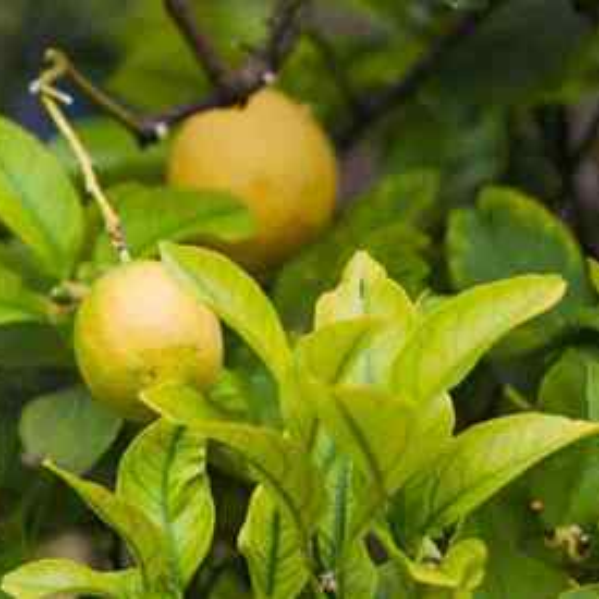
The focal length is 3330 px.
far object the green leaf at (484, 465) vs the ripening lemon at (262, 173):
ripening lemon
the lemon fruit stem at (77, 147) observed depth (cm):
123
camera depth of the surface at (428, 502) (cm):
106
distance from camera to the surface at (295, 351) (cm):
105
